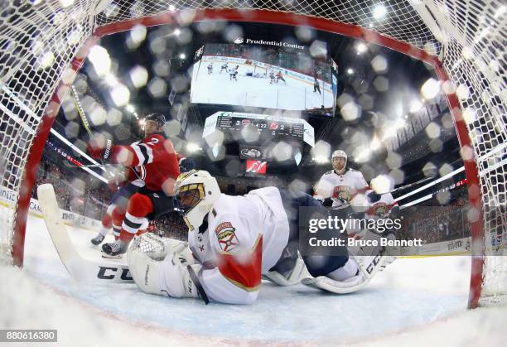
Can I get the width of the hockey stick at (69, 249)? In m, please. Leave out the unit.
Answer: 0.08
